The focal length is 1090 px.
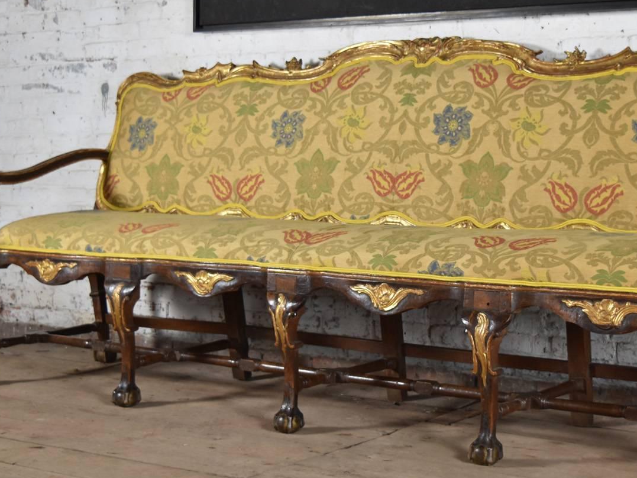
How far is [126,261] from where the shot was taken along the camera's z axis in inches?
134

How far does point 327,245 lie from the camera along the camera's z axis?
3.01 meters

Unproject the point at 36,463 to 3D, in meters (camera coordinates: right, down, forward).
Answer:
(-0.70, 0.56, 2.77)

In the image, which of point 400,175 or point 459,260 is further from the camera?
point 400,175

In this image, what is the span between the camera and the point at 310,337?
12.1 feet

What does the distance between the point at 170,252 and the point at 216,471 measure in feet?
2.72

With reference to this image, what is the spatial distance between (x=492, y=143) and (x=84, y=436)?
1.48 meters

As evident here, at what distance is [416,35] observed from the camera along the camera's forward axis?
378 centimetres

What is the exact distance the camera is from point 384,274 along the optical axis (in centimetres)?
288

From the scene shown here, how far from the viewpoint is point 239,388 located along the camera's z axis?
12.3ft

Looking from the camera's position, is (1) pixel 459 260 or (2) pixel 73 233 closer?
(1) pixel 459 260

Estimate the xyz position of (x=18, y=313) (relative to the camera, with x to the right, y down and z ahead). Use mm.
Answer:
(-1340, 335, 4995)

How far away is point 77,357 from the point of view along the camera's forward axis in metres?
4.42

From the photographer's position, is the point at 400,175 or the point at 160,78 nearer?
the point at 400,175

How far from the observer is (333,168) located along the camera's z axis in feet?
11.9

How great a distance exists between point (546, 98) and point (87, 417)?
169 centimetres

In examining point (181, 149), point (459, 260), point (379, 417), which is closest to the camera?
point (459, 260)

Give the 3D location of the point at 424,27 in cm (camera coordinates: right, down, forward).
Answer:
(37, -74, 377)

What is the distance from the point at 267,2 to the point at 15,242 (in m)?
1.30

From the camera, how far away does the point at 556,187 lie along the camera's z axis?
321cm

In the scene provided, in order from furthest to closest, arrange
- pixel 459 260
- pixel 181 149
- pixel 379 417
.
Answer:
pixel 181 149 > pixel 379 417 > pixel 459 260

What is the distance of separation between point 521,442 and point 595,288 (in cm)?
60

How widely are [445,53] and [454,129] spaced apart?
0.89 feet
